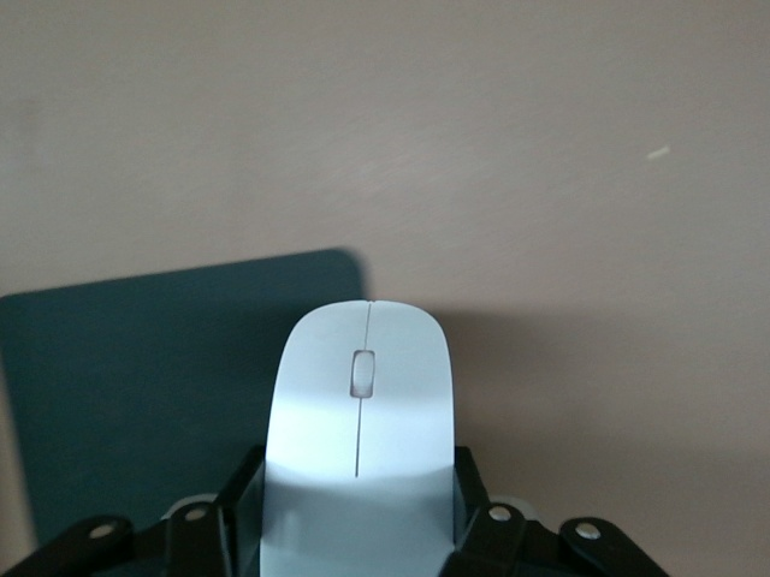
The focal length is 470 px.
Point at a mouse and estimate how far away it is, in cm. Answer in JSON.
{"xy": [359, 451], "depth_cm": 13.9}
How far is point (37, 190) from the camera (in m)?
0.19
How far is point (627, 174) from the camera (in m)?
0.19
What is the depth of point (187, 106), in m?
0.19
